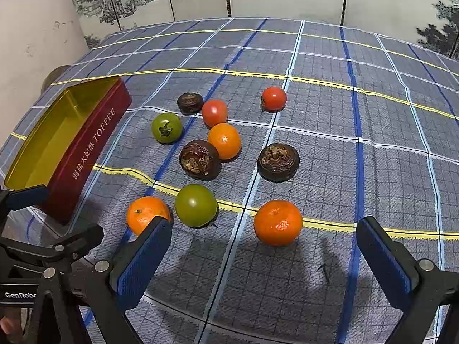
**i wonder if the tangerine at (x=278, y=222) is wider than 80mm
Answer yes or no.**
No.

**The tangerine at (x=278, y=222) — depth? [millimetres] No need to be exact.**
158mm.

